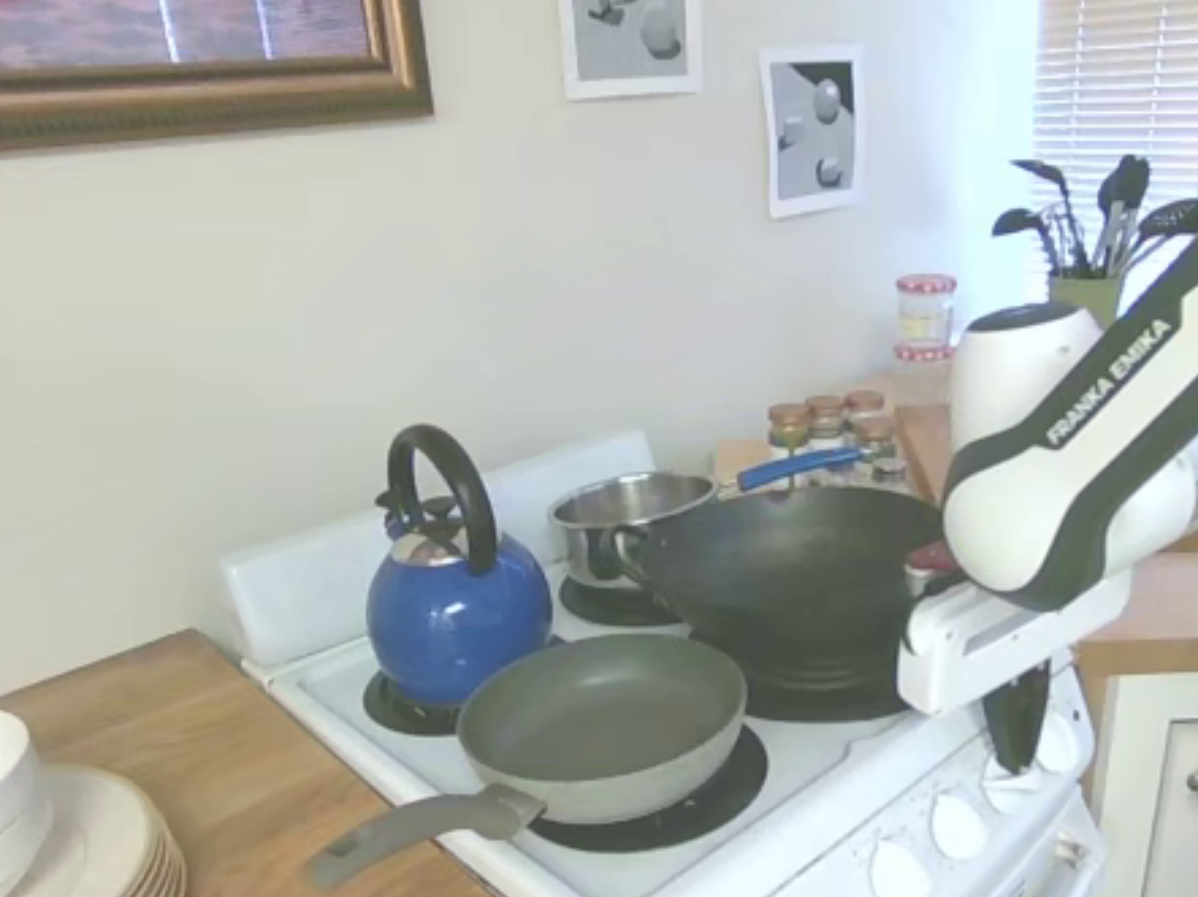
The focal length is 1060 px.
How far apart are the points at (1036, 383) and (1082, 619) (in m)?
0.213
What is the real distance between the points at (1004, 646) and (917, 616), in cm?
7.8
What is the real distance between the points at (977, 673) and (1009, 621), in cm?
4.2
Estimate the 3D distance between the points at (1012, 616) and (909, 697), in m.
0.089
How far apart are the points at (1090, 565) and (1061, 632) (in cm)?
22.9
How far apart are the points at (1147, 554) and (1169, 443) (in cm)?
11.7
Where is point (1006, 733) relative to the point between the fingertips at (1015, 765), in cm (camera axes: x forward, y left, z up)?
-2.7, 1.5, 3.0
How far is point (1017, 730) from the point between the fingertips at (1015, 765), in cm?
4.7
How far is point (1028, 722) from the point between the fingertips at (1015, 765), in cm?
4.7
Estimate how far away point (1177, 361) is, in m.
0.461
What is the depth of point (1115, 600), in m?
0.770
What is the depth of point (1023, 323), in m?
0.630
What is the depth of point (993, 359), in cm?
63.5
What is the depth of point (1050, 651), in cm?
74.9
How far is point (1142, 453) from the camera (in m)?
0.485
